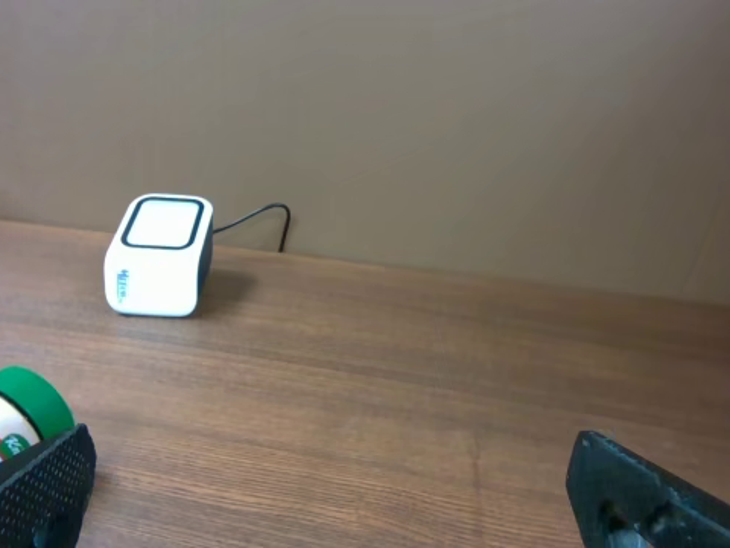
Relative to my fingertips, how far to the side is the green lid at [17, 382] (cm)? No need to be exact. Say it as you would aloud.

left: eighteen centimetres

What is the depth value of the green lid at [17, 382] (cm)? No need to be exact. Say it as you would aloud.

twenty-nine centimetres

